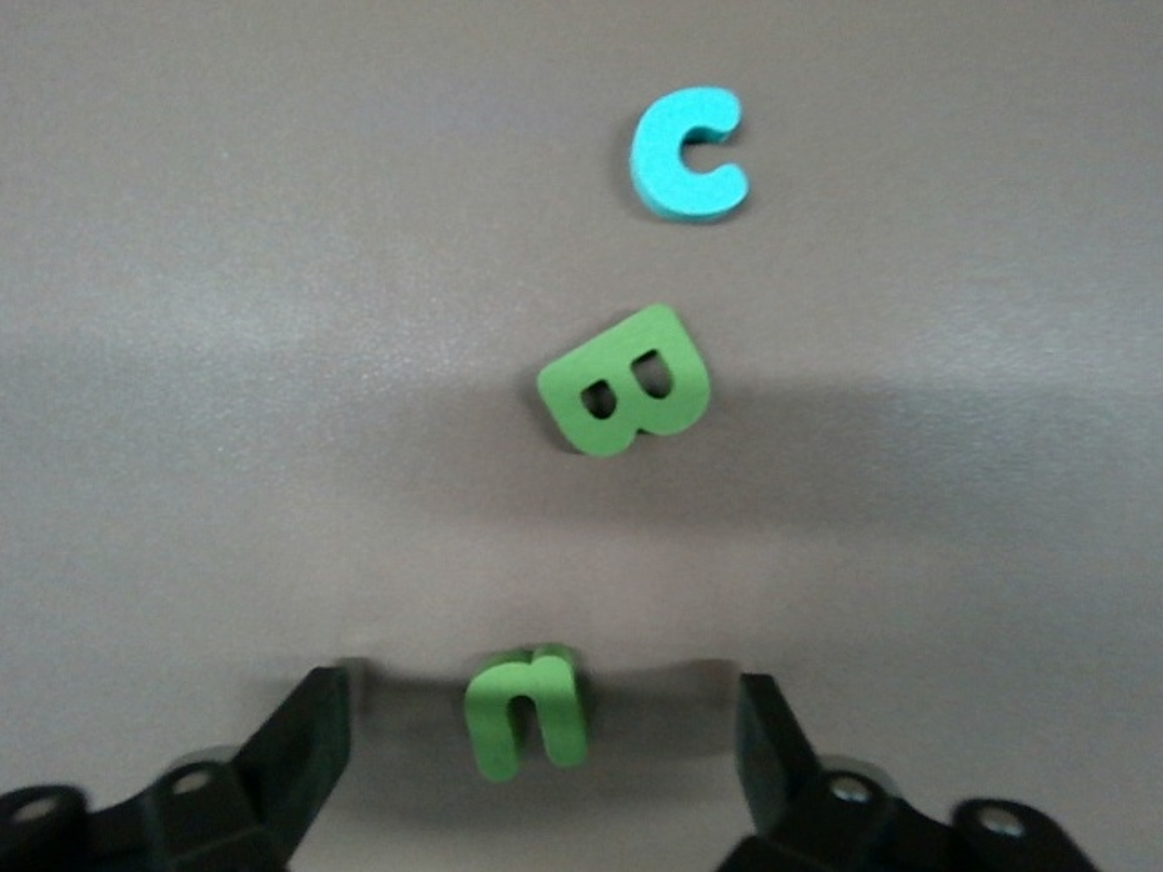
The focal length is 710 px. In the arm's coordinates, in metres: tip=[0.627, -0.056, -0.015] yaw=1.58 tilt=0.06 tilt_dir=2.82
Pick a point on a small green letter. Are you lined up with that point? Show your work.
Small green letter: pixel (604, 362)
Going straight down, the gripper lands at: (542, 709)
Gap right in the image ≈ 0.015 m
Gap up in the image ≈ 0.079 m
Image right, in the arm's axes = (cos(yaw), sin(yaw)) = (cos(1.58), sin(1.58)) = (-0.009, 1.000)
Image up, in the arm's axes = (-sin(yaw), cos(yaw)) = (-1.000, -0.009)
Move = gap right × image right + gap up × image up = 0.015 × (-0.009, 1.000) + 0.079 × (-1.000, -0.009) = (-0.079, 0.014) m
Goal = tip + move = (0.627, -0.056) + (-0.079, 0.014) = (0.548, -0.042) m
Distance to move = √((-0.079)² + 0.014²) = 0.080 m
Lined up (within 0.02 m)? 0.080 ≥ 0.02, so no
